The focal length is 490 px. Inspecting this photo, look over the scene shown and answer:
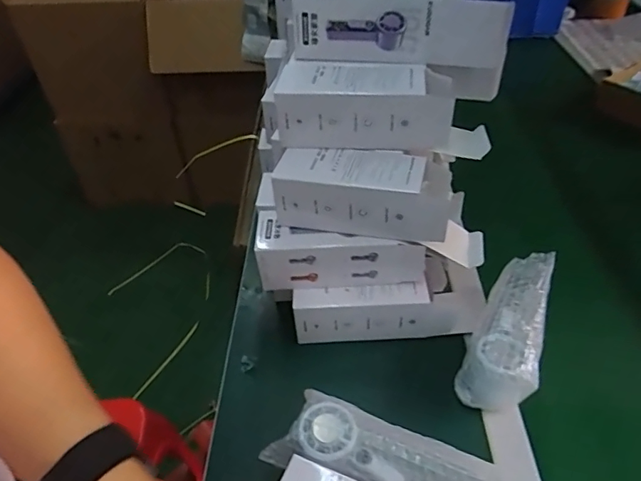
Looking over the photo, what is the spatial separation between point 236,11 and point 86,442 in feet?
4.661

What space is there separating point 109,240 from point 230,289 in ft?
1.757

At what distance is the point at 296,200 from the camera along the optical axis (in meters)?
0.549

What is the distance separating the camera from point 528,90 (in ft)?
3.793

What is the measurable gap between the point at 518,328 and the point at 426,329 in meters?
0.113

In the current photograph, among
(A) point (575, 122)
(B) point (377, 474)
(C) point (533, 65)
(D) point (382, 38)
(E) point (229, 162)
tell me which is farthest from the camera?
(E) point (229, 162)

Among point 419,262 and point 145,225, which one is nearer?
point 419,262

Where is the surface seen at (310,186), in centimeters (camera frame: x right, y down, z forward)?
(-1.0, -5.9, 52.8)

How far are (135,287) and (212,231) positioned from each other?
1.250 feet

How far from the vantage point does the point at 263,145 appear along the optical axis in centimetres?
82.4

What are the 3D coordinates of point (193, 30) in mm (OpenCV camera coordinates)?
(-398, -658, 1538)

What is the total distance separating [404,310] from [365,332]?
0.204ft

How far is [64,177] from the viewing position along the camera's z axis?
6.268ft

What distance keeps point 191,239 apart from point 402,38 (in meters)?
1.473

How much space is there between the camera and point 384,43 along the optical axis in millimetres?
554

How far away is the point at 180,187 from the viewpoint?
1.907 m

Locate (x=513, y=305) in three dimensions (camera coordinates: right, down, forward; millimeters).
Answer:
(220, 74, 562)

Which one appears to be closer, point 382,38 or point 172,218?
point 382,38

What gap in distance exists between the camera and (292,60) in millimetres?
580

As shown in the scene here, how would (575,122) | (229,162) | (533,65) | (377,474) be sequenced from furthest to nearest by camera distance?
(229,162) > (533,65) > (575,122) > (377,474)

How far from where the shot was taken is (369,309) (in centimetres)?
57.7

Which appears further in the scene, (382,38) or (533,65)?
(533,65)

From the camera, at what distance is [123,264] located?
192.9cm
